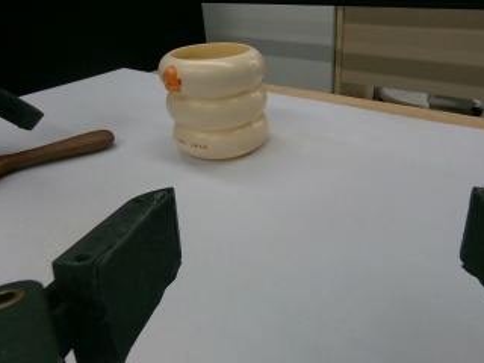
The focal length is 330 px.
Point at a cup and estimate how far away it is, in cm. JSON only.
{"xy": [210, 71], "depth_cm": 28.7}
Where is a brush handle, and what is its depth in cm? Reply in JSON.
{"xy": [93, 141], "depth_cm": 35.3}
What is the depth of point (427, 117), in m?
0.47
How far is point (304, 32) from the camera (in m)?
1.48
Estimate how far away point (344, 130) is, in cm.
39.2
